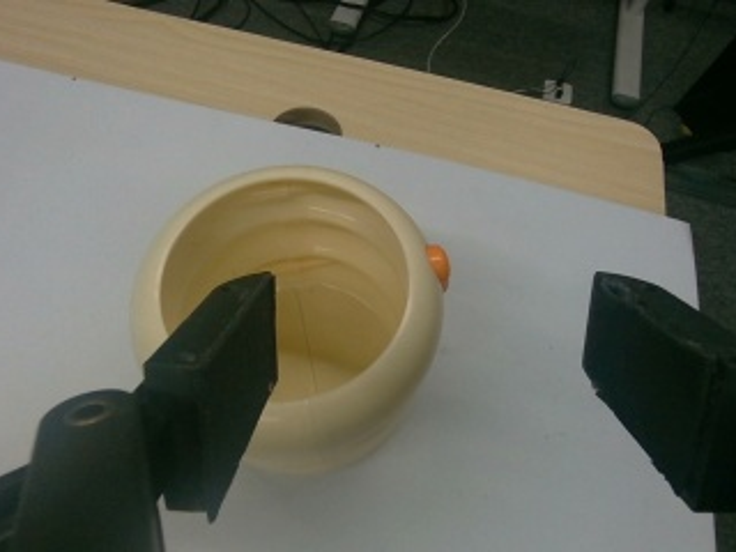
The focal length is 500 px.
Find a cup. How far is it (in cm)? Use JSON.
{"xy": [300, 224], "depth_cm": 19.9}
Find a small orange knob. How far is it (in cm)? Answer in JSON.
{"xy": [438, 258], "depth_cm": 17.2}
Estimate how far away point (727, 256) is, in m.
1.022
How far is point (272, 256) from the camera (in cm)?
21.1
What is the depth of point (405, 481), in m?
0.224
